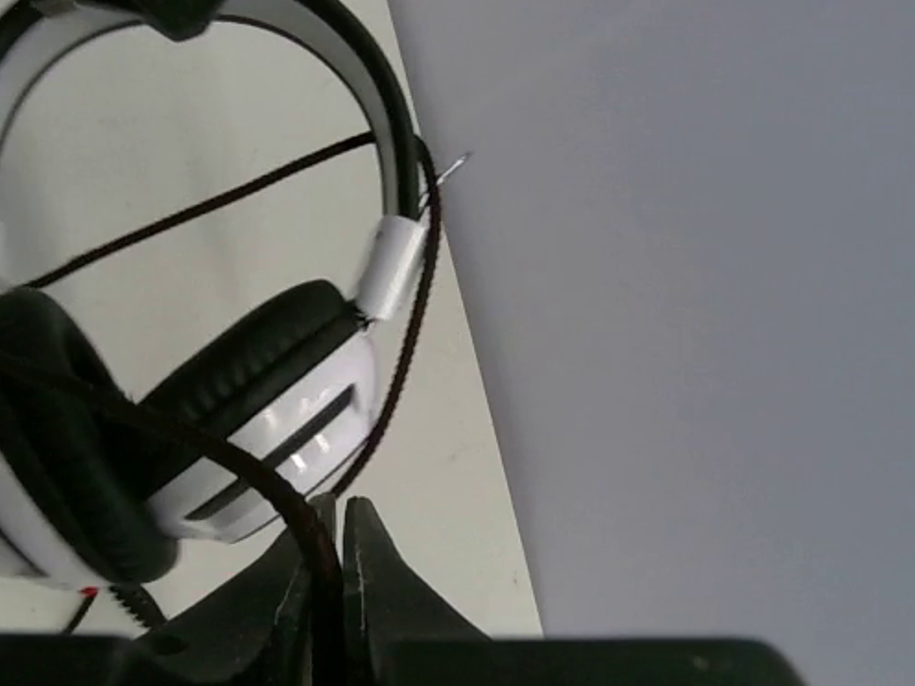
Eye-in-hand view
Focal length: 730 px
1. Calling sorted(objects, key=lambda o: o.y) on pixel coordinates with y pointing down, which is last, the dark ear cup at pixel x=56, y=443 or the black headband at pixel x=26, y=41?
The dark ear cup
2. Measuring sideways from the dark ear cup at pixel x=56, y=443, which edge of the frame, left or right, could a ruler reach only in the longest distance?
Right
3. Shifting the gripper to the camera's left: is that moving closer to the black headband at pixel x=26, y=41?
Yes
